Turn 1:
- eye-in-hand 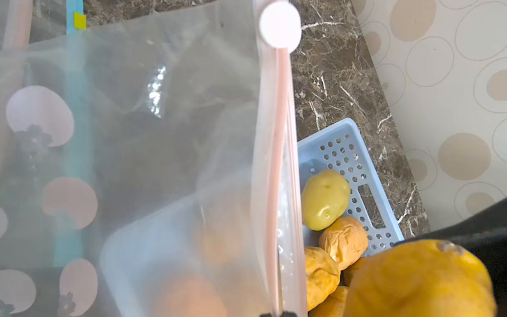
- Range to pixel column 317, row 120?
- Roughly 47.4 cm
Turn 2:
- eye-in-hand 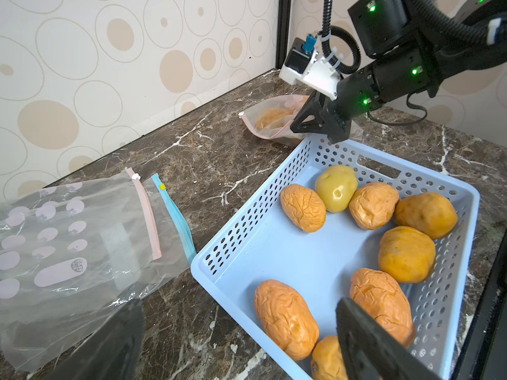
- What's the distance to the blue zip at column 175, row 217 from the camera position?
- Roughly 39.8 cm
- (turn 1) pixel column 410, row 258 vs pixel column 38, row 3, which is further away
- Pixel column 38, row 3
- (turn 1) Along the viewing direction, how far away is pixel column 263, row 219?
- Roughly 10.3 cm
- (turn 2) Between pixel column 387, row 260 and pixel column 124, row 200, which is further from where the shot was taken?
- Pixel column 124, row 200
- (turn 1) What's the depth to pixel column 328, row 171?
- Roughly 39.0 cm
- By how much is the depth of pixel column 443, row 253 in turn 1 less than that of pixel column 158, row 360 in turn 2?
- 16.6 cm
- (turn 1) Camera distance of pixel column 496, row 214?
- Roughly 12.8 cm
